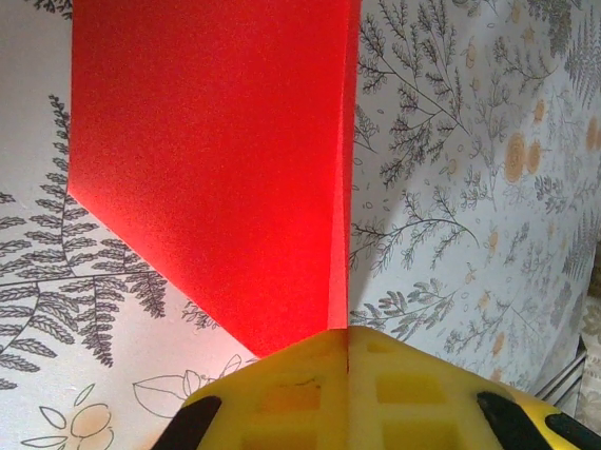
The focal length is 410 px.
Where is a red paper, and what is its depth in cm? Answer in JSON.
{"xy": [214, 55], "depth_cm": 12.9}
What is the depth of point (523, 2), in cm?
28.8
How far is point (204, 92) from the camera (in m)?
0.129
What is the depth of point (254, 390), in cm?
6.7
